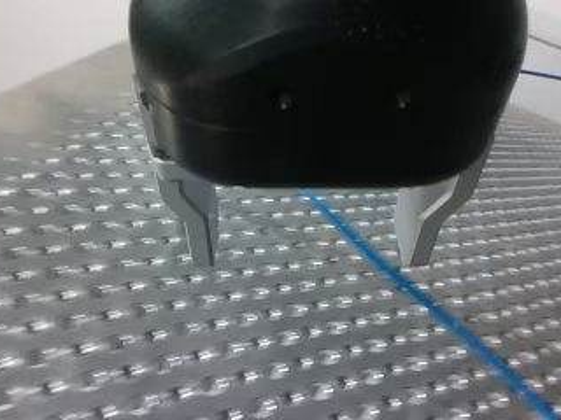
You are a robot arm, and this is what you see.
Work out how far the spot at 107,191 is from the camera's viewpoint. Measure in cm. 28.1 centimeters.
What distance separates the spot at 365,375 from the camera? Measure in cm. 23.3 centimeters.
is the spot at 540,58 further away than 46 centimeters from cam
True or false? True.
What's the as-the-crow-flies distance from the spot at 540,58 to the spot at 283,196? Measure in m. 0.952 meters.
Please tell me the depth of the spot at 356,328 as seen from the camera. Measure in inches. 10.0 inches.
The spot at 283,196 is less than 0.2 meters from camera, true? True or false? False.
